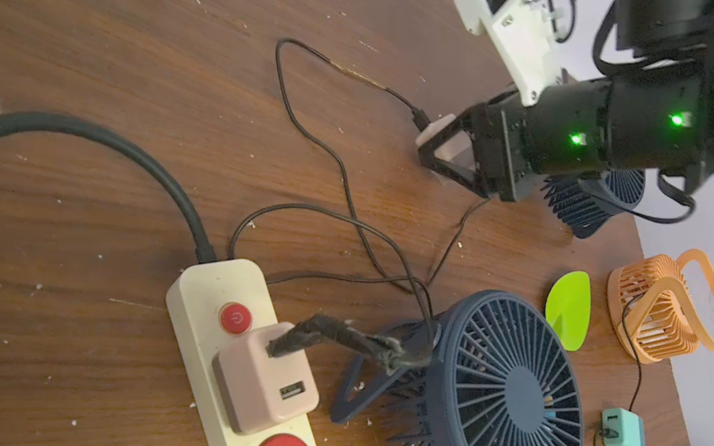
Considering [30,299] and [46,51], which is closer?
[30,299]

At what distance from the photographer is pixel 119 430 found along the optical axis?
218 millimetres

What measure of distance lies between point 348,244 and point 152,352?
155mm

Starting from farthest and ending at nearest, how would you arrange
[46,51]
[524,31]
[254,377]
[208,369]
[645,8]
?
[524,31] > [46,51] > [645,8] > [208,369] > [254,377]

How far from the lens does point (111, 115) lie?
0.286 m

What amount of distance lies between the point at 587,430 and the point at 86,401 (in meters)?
0.449

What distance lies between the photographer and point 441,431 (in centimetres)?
21.2

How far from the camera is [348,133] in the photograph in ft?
1.266

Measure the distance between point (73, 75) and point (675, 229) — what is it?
0.780 meters

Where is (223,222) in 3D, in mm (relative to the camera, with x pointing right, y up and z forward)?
(-85, -2, 295)

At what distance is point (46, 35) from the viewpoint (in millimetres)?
291

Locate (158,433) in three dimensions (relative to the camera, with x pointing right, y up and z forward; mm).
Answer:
(-103, -104, 225)

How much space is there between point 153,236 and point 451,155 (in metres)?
0.228

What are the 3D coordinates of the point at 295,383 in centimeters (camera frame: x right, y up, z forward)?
(-2.8, -7.1, 19.9)

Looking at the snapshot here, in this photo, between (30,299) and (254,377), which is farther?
(30,299)

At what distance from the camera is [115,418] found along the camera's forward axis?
22.0cm

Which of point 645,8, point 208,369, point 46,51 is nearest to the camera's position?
point 208,369

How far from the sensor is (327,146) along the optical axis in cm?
36.4

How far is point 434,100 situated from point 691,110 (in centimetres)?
26.4

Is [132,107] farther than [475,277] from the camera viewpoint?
No

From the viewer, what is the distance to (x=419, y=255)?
37.6 centimetres

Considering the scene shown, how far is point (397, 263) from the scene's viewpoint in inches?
14.25

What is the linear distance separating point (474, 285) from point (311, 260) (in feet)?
0.553
